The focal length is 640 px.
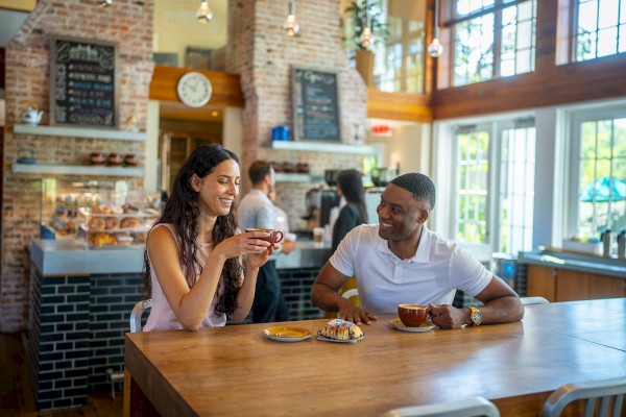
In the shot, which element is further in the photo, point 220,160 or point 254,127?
point 254,127

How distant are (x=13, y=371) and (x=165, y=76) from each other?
14.0 ft

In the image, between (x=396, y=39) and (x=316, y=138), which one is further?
(x=396, y=39)

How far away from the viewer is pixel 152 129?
8.32m

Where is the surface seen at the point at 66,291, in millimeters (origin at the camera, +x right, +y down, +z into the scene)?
(-1668, 561, 4309)

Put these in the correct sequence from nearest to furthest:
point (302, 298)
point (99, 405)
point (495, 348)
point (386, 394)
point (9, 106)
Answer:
point (386, 394) < point (495, 348) < point (99, 405) < point (302, 298) < point (9, 106)

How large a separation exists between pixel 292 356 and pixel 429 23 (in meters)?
8.83

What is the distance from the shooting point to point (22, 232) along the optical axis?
22.1 ft

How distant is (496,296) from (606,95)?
5.32m

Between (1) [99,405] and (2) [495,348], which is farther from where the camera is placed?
(1) [99,405]

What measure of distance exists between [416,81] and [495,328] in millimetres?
8376

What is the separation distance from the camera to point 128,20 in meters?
7.25

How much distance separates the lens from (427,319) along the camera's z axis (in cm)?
250

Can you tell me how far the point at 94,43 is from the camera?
7062 millimetres

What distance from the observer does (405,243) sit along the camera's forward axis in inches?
114

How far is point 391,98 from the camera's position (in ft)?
31.6

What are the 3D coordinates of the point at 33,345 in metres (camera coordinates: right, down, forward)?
(-2.01, 0.99, 4.59)

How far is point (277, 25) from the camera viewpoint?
834cm

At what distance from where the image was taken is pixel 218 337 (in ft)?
7.27

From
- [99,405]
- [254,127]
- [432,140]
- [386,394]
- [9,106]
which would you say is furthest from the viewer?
[432,140]

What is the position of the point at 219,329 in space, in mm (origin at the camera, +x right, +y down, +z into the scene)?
(-341, 444, 2326)

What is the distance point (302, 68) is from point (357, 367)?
22.9ft

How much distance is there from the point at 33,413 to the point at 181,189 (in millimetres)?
2462
